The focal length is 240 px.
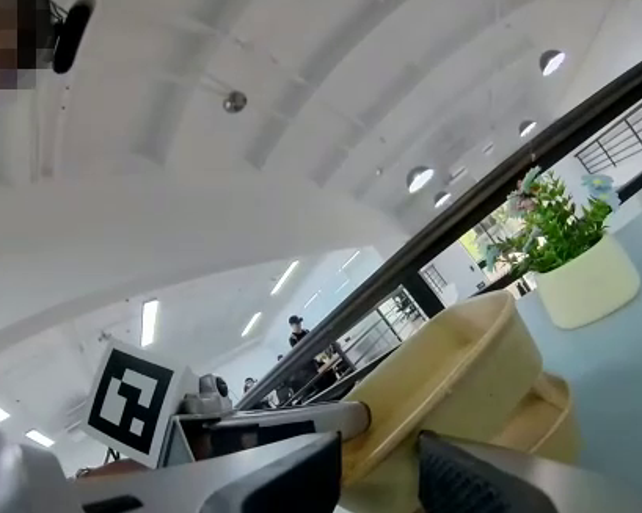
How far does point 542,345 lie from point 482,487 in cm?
27.5

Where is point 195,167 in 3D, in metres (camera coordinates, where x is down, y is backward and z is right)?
(-1.133, -2.927, -1.549)

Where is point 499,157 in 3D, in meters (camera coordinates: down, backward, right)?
(-2.914, -5.184, 4.466)

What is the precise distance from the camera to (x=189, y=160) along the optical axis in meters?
2.97

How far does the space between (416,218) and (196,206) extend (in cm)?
563.6

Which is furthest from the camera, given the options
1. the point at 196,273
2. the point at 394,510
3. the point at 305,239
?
the point at 305,239

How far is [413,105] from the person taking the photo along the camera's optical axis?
13.581 feet

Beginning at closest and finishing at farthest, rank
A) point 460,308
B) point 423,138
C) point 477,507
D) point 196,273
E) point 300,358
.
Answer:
point 477,507
point 460,308
point 300,358
point 196,273
point 423,138

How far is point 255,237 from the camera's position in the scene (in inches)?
113.79

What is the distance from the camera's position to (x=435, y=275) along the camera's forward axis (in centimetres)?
640.7

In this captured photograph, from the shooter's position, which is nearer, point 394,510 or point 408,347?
point 394,510

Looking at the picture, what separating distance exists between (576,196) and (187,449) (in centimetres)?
802.1

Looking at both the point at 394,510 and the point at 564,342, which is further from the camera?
the point at 564,342

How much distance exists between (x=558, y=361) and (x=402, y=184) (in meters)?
6.76

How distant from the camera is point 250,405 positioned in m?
1.25

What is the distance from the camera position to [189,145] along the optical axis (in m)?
2.78

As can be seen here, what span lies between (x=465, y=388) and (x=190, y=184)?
315.8 cm

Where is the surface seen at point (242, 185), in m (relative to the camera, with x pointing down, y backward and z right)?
(-0.967, -3.325, -1.064)

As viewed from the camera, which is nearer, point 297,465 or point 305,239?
point 297,465

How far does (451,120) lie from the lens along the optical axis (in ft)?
15.86

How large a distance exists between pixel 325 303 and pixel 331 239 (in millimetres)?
2260

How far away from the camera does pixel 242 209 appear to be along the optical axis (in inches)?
119.41

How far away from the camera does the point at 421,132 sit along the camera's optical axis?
190.97 inches
